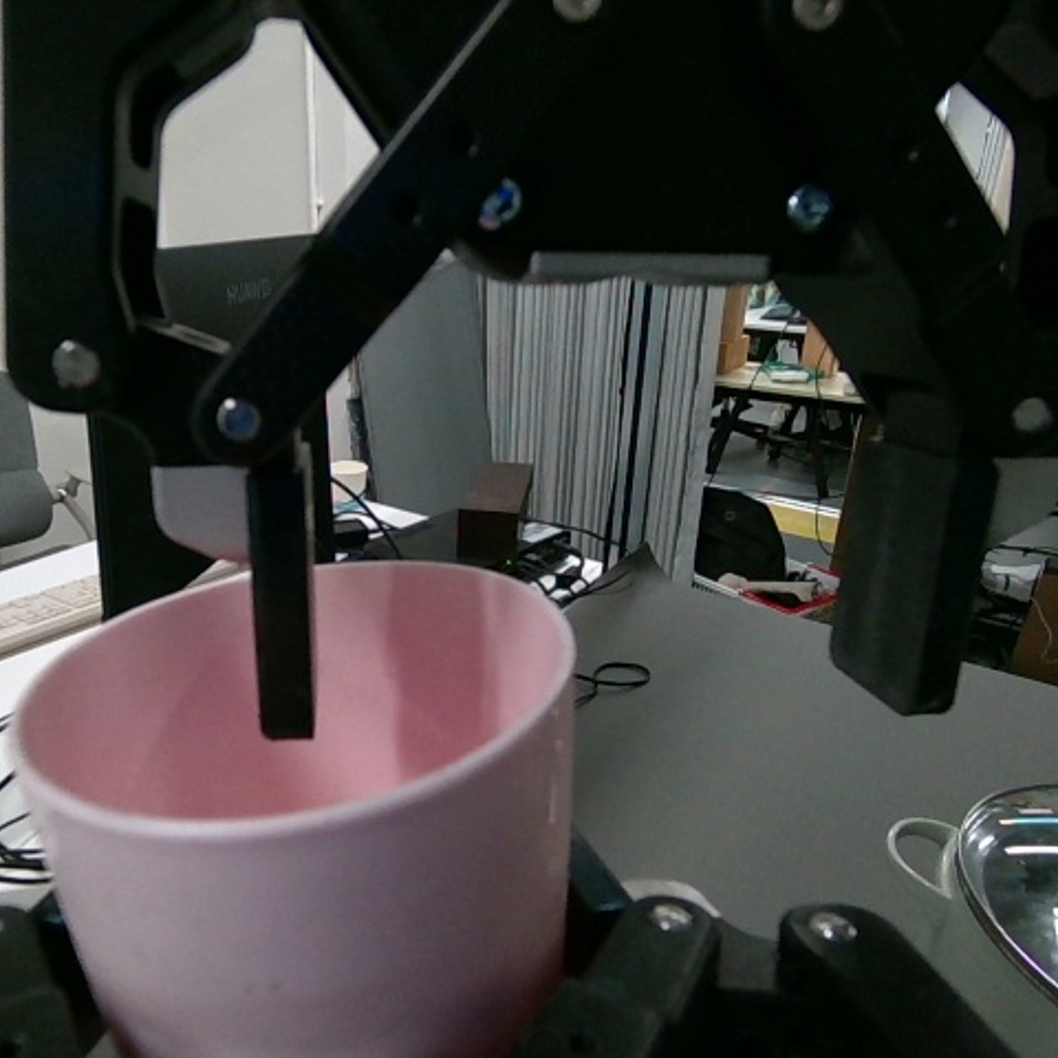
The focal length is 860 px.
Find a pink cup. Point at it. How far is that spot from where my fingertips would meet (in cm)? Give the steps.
Where the fingertips would meet: at (356, 861), depth ≈ 16.4 cm
Pink cup: at (347, 891), depth ≈ 8.0 cm
Forward = object depth − fingertip depth = 8.0 − 16.4 = -8.4 cm
Right of the fingertips ≈ 0.4 cm
Down from the fingertips ≈ -2.9 cm
Distance = √(forward² + right² + down²) = √((-8.4)² + 0.4² + (-2.9)²) = 8.9 cm
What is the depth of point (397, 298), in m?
0.101
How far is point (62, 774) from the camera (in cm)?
10.5
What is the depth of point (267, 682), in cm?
11.5
